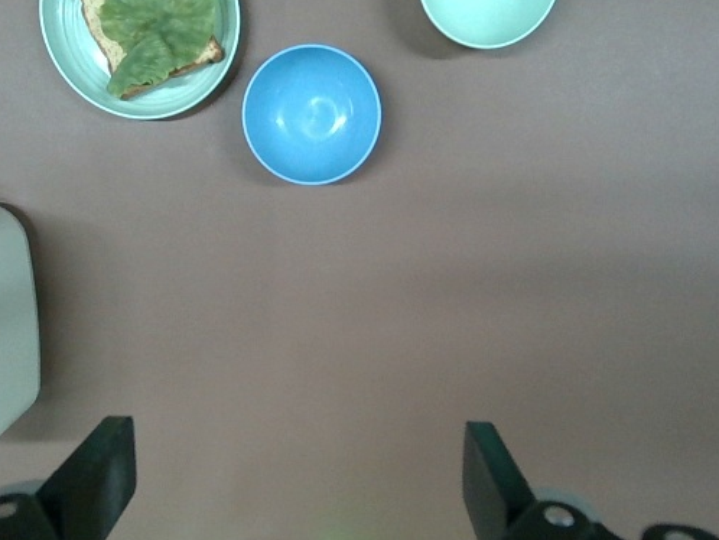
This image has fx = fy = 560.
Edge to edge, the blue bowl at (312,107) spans 134 millimeters.
